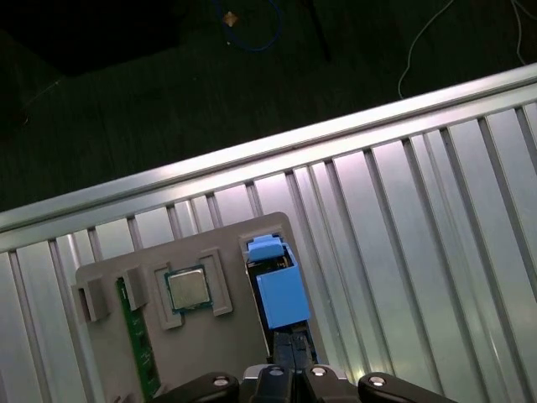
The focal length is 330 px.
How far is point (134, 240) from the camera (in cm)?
31.6
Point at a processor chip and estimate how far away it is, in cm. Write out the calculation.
Location: (187, 285)
Edge pixels: (184, 270), (192, 308)
Apparent span = √((192 - 184)² + (308 - 270)²) = 39 px
Real span ≈ 3.5 cm
Distance from the camera = focal length · real span / apparent span = 330 · 3.5 / 39 = 29.6 cm
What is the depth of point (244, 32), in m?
1.143
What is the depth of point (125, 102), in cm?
112.2
